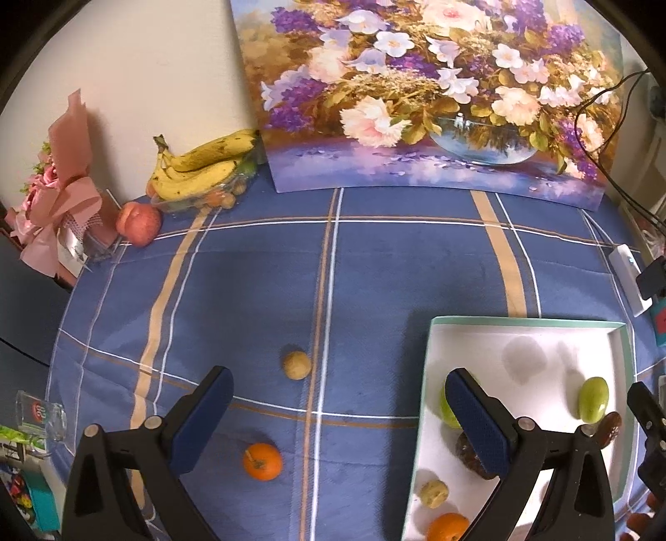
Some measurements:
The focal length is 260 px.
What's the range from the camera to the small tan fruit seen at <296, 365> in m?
0.220 m
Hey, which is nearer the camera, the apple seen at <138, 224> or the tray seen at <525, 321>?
the tray
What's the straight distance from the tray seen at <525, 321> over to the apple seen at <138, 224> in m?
0.563 m
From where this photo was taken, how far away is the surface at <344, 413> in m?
0.212 m
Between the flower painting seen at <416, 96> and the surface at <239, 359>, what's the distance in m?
0.370 m
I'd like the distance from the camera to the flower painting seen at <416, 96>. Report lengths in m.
0.234 m
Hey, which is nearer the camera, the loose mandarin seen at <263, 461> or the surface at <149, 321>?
the loose mandarin seen at <263, 461>
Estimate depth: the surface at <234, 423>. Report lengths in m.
0.216 m
